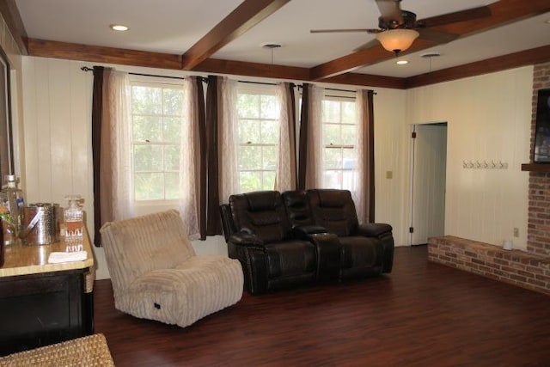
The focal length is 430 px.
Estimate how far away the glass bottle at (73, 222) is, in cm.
243.6
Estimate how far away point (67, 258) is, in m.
1.948
